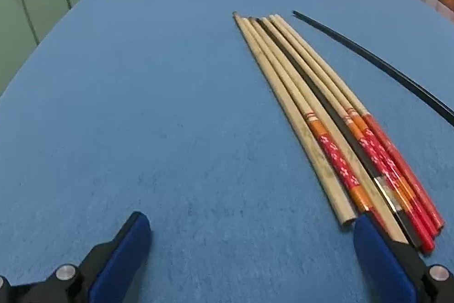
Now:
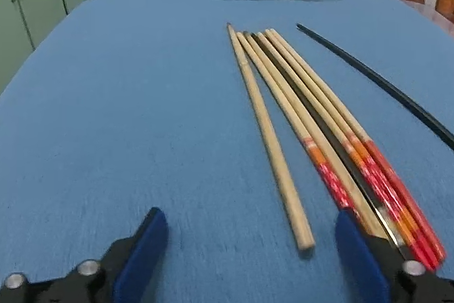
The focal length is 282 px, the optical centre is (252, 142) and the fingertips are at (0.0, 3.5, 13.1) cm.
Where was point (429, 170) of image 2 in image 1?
[429, 144]
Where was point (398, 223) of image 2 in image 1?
[396, 192]
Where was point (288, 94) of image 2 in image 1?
[291, 73]
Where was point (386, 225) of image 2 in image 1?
[385, 193]
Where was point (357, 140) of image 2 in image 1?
[356, 114]
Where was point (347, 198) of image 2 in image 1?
[346, 167]
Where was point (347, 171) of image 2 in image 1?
[346, 142]
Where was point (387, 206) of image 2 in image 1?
[385, 176]
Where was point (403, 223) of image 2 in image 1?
[402, 191]
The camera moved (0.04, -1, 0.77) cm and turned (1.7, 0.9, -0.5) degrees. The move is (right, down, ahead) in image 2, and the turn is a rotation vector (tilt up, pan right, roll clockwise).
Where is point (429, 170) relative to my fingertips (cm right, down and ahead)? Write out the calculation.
Match in image 1: (429, 144)
Lens distortion: too large to triangulate
Depth ≈ 14.2 cm
Right of the camera ≈ 10.5 cm
Down from the camera ≈ 1.7 cm
Offset = (right, down, depth) − fingertips = (10.5, 1.7, 14.2) − (0.0, 3.5, 13.1) = (10.5, -1.8, 1.1) cm
Between the fingers? no
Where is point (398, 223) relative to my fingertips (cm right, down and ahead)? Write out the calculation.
Match in image 1: (396, 192)
Lens distortion: too large to triangulate
Depth ≈ 11.1 cm
Right of the camera ≈ 6.6 cm
Down from the camera ≈ 3.7 cm
Offset = (right, down, depth) − fingertips = (6.6, 3.7, 11.1) − (0.0, 3.5, 13.1) = (6.6, 0.2, -2.0) cm
Between the fingers? no
